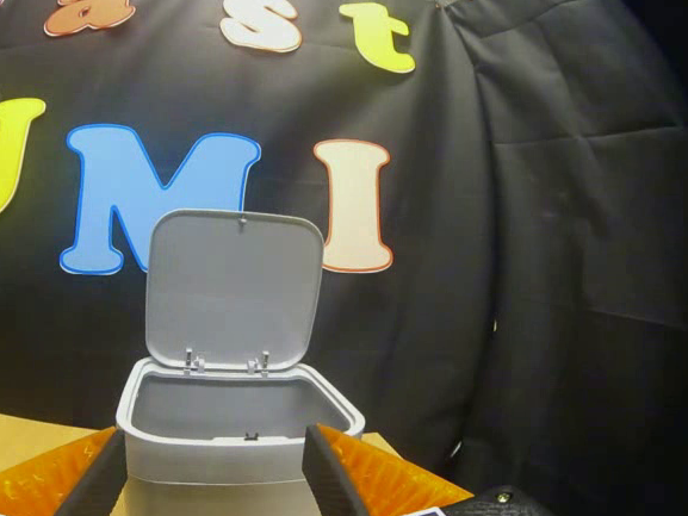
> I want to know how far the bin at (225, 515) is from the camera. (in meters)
0.234m
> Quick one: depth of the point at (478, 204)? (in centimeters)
88.7cm
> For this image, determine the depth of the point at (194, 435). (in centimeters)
40.2cm
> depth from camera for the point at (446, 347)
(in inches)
33.7in
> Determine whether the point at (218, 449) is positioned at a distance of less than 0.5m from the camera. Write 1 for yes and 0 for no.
1
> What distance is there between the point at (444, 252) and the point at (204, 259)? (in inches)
23.7in
